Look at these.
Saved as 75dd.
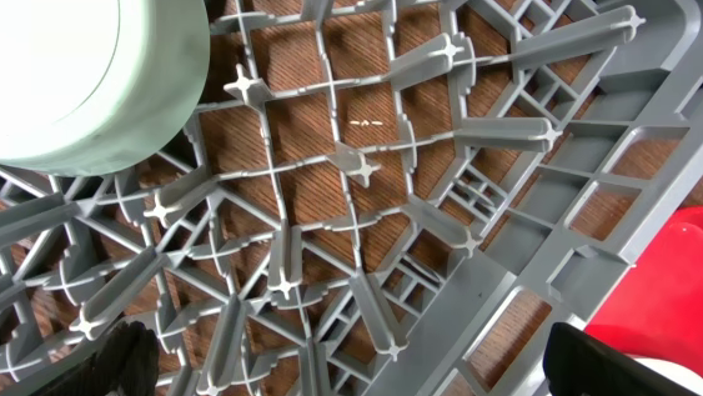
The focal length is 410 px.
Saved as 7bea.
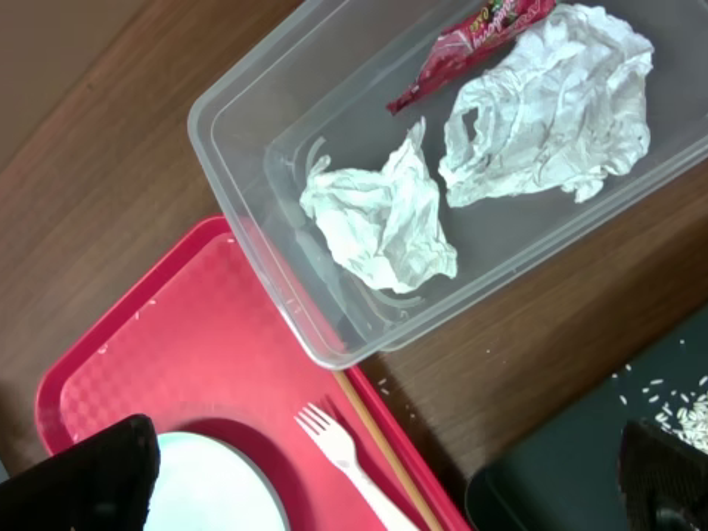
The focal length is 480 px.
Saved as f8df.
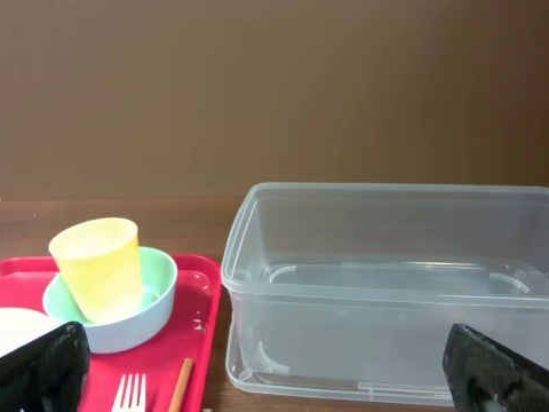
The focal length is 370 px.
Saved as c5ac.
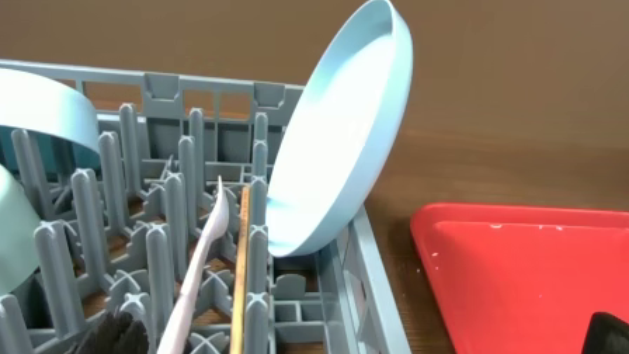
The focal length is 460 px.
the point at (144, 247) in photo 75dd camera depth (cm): 21.9
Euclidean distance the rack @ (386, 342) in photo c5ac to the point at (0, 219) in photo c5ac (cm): 20.8
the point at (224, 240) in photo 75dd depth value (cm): 22.5
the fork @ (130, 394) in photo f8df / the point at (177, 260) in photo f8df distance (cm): 17.3
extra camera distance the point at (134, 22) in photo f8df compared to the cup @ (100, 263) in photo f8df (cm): 20.5
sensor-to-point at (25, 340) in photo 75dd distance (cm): 21.4
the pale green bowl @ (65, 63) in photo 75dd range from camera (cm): 12.6
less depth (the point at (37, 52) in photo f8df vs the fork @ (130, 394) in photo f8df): fork @ (130, 394) in photo f8df
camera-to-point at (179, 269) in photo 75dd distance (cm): 22.4
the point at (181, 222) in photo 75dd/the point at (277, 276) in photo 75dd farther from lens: point at (181, 222) in photo 75dd
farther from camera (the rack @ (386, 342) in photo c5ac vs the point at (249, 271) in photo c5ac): point at (249, 271) in photo c5ac
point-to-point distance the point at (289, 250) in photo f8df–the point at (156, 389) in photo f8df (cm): 21.2
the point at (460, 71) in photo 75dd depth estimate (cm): 22.0
